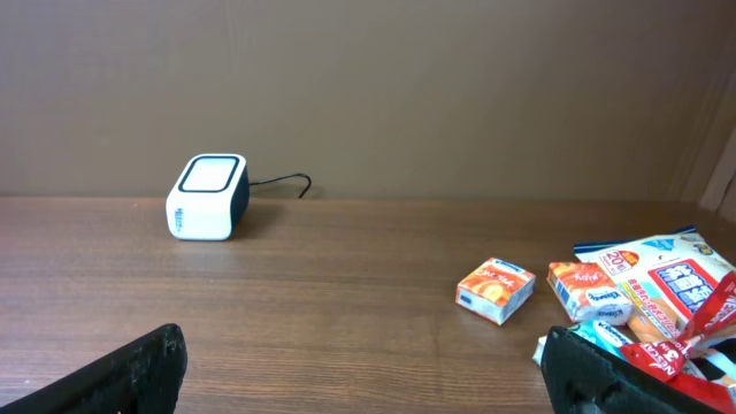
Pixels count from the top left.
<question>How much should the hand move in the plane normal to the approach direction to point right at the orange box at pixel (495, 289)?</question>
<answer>right 12.7 cm and down 15.6 cm</answer>
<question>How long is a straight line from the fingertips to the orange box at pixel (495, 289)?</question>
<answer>30.5 cm</answer>
